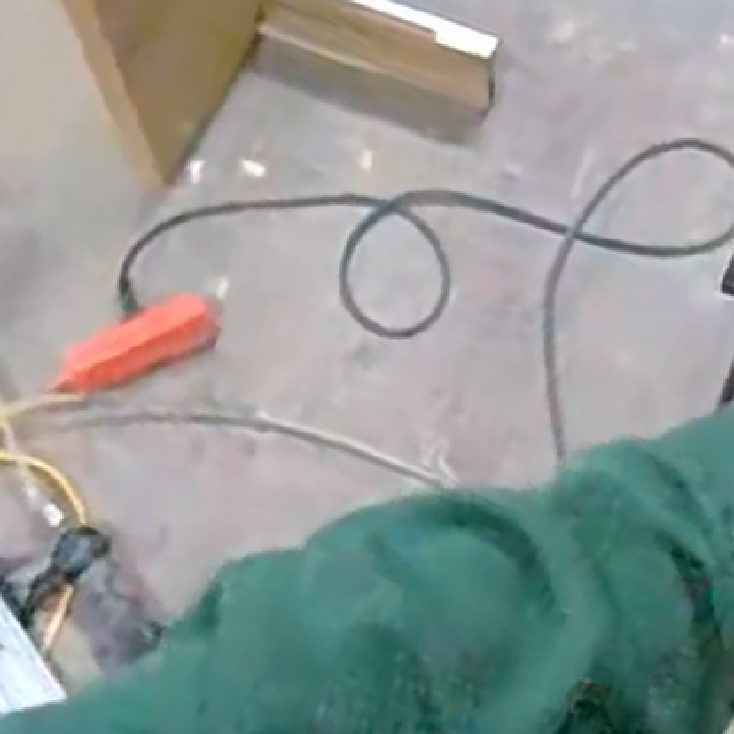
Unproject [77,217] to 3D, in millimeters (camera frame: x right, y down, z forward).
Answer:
(-315, -164, 1534)

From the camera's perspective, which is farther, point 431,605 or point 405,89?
point 405,89

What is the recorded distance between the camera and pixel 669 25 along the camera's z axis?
159.0cm

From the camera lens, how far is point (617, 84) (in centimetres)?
156.2

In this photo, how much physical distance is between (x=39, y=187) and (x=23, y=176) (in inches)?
0.87

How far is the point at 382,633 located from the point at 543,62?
135.8 centimetres

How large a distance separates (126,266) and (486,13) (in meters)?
0.510

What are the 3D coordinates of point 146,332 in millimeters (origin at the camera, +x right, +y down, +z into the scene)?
(-228, -37, 1463)

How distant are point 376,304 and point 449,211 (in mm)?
124

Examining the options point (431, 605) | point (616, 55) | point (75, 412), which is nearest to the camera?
point (431, 605)

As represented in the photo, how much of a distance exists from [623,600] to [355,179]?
126.9 cm

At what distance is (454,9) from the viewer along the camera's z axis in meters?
1.610

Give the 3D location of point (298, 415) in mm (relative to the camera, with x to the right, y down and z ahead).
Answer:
(-70, 50, 1467)

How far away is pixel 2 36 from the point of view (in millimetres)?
1591

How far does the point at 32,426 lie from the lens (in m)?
1.430

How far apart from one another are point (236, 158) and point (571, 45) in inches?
16.10

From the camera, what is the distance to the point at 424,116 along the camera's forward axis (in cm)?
153.5

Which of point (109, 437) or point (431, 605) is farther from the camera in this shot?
point (109, 437)

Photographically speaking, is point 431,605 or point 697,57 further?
point 697,57

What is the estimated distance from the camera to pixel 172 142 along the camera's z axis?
1.520m

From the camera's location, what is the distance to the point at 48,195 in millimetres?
1554

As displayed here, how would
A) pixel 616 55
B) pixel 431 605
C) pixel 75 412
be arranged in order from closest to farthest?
pixel 431 605, pixel 75 412, pixel 616 55

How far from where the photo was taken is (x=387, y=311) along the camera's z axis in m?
1.475
